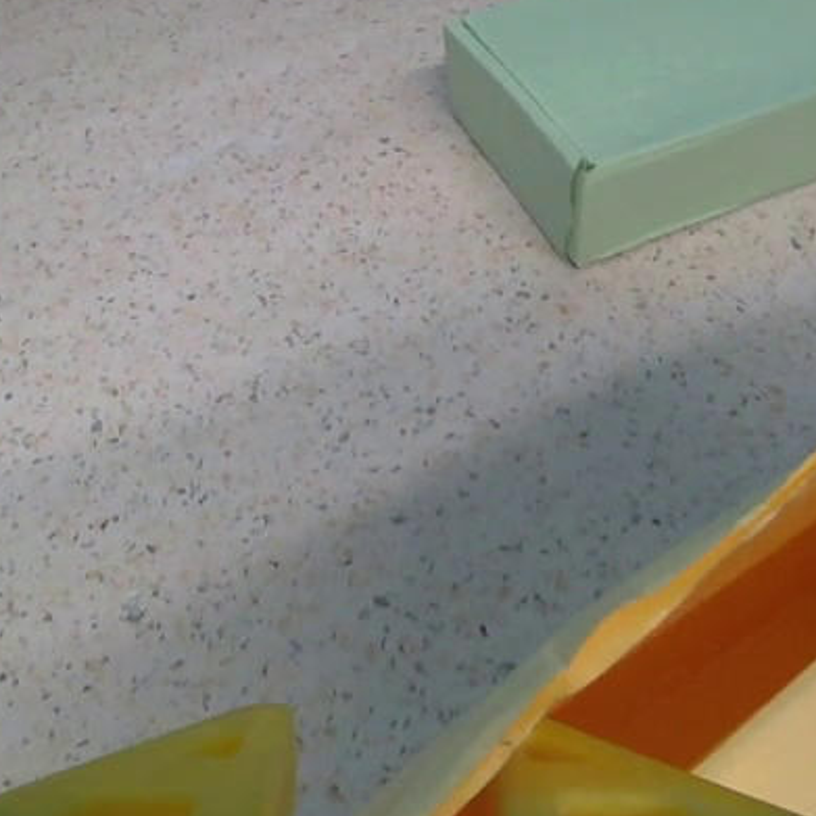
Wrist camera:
Relative to the gripper, the green box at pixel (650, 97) is on the right.
In the wrist camera frame, the gripper points at the green box by going up.
The axial distance from the jaws to the green box is 233 mm.
